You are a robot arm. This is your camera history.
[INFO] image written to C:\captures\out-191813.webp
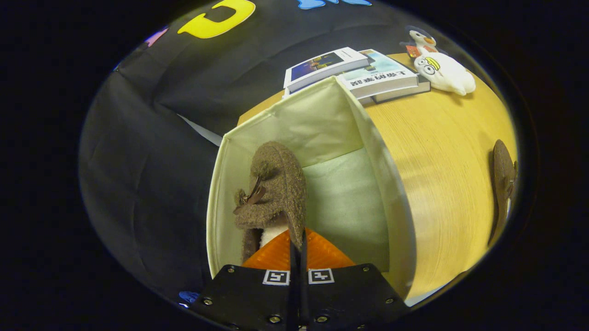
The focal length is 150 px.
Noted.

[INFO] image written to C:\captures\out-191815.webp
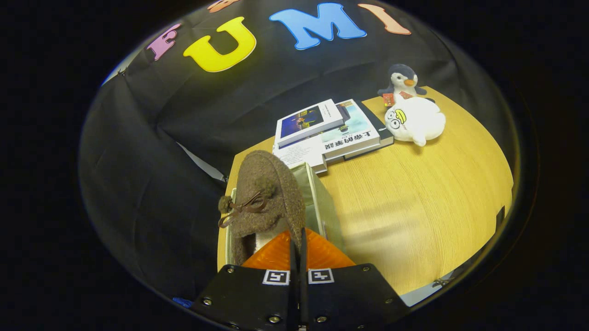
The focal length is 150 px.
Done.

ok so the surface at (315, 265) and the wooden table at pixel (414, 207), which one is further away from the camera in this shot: the wooden table at pixel (414, 207)
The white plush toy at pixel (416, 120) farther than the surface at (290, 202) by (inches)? 5.7 inches
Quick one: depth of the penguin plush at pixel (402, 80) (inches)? 11.5 inches
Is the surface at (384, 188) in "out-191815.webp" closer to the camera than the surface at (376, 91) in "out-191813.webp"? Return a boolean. false
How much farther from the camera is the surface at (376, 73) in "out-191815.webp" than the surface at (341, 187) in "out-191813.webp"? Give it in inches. 9.0 inches
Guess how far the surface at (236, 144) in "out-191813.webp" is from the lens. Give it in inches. 8.8 inches
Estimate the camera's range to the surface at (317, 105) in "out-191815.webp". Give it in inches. 20.3 inches
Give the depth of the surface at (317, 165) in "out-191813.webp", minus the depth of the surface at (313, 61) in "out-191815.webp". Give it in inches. -6.8 inches
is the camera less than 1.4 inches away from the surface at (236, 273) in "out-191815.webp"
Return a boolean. false
